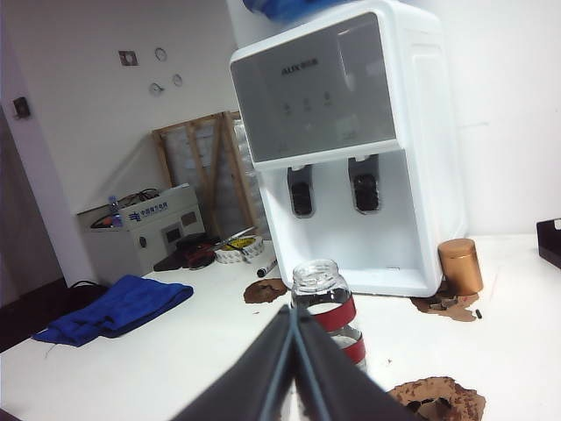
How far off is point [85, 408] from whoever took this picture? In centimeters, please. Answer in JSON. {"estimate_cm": 49}
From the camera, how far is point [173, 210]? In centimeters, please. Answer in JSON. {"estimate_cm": 238}
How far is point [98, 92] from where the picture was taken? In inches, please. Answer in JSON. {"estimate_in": 93}
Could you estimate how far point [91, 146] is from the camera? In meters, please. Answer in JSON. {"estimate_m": 2.31}
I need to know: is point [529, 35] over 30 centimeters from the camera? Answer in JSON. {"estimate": true}
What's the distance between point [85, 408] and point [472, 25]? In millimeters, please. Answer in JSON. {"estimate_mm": 769}
